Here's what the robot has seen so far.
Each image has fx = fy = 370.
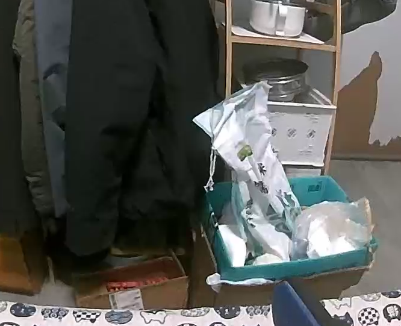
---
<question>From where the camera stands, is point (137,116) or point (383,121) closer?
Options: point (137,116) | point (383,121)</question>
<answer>point (137,116)</answer>
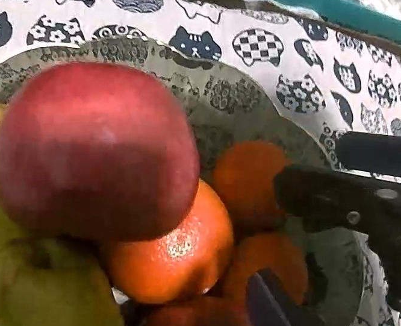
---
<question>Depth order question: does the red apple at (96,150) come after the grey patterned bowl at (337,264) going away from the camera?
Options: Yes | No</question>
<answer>No</answer>
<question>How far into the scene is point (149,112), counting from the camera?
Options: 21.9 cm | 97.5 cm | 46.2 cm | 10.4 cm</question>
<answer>10.4 cm</answer>
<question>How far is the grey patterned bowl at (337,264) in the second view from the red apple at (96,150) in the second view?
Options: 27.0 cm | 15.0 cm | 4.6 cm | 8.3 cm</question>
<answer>15.0 cm</answer>
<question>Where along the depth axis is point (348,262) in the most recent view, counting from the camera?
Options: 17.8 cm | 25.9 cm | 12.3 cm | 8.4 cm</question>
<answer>17.8 cm</answer>
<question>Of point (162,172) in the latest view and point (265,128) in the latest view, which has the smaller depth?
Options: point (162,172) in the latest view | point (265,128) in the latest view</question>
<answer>point (162,172) in the latest view</answer>
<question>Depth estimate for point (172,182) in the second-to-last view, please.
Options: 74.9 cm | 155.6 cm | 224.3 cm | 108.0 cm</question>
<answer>74.9 cm</answer>
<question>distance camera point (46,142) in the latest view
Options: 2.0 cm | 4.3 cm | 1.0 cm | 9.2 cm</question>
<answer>9.2 cm</answer>
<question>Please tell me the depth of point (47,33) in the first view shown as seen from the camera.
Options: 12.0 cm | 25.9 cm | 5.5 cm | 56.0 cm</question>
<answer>56.0 cm</answer>
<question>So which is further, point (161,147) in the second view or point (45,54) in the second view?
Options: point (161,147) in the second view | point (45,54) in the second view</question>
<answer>point (45,54) in the second view</answer>
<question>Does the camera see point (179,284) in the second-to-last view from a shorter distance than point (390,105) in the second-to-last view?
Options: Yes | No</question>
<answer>Yes</answer>
